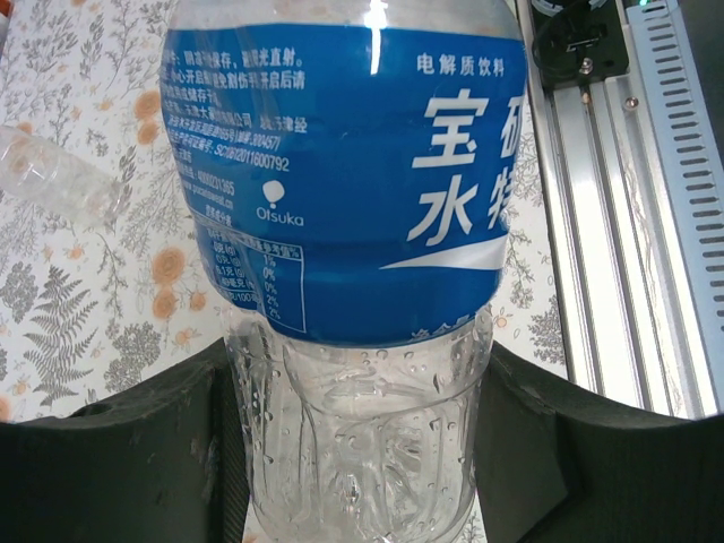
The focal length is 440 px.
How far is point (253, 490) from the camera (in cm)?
11.5
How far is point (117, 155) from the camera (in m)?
0.526
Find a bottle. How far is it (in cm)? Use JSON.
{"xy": [41, 174], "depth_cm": 53.4}
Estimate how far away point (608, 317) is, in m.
0.338
